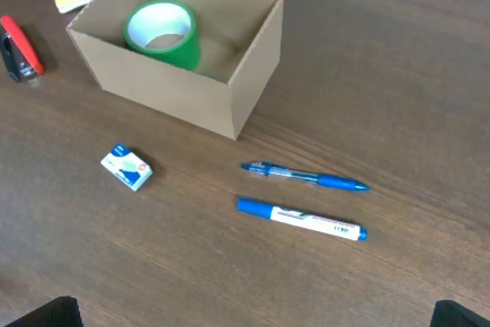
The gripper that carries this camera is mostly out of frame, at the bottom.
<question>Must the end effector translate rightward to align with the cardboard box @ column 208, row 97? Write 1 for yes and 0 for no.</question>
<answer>0</answer>
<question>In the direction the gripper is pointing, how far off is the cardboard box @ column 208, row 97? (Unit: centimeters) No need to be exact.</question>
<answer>That'd be 31 cm.</answer>
